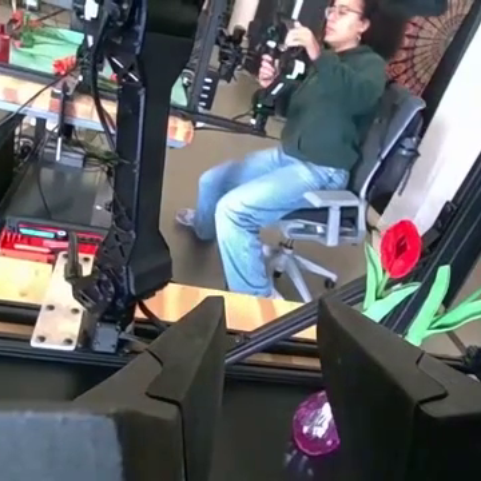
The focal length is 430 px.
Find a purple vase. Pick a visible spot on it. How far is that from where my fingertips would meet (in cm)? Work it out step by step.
Where the fingertips would meet: pixel (276, 320), depth ≈ 11.0 cm
Purple vase: pixel (315, 433), depth ≈ 48.6 cm
Ahead = object depth - fingertip depth = 48.6 - 11.0 = 37.6 cm
Right of the fingertips ≈ 7.9 cm
Down from the fingertips ≈ 19.4 cm
Distance = sqrt(ahead^2 + right^2 + down^2) = sqrt(37.6^2 + 7.9^2 + 19.4^2) = 43.0 cm
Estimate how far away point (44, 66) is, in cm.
153.7
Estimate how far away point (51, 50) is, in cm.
170.4
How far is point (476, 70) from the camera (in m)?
2.63
